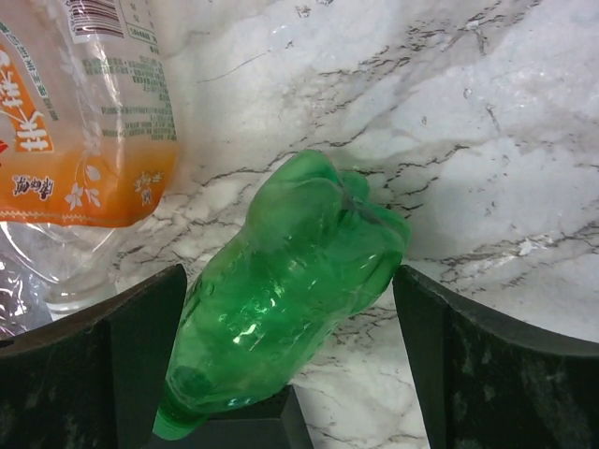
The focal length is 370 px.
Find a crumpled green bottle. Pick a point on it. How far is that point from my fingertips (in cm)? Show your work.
Where the fingertips would meet: at (287, 275), depth ≈ 14.9 cm
Crumpled green bottle: at (308, 235), depth ≈ 12.7 cm
Ahead = object depth - fingertip depth = 12.7 - 14.9 = -2.2 cm
Right of the fingertips ≈ 0.8 cm
Down from the fingertips ≈ -1.7 cm
Straight-line distance = sqrt(ahead^2 + right^2 + down^2) = sqrt((-2.2)^2 + 0.8^2 + (-1.7)^2) = 2.9 cm
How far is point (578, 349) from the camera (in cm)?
6.3
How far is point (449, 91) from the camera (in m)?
0.14
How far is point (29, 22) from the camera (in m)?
0.13
